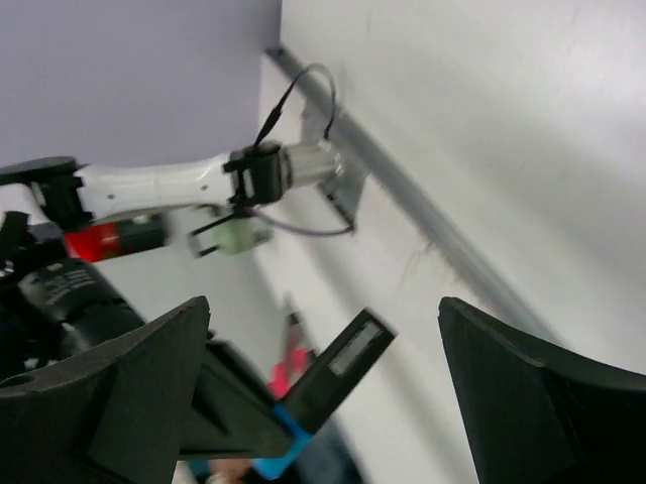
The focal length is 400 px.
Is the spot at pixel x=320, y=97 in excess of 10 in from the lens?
yes

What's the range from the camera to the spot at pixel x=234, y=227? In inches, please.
about 38.0 in

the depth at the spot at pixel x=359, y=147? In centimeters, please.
about 55.5 cm

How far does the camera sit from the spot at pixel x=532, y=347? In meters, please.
about 0.092 m

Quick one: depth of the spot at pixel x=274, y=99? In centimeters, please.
about 76.0 cm

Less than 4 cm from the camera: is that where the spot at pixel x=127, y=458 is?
no

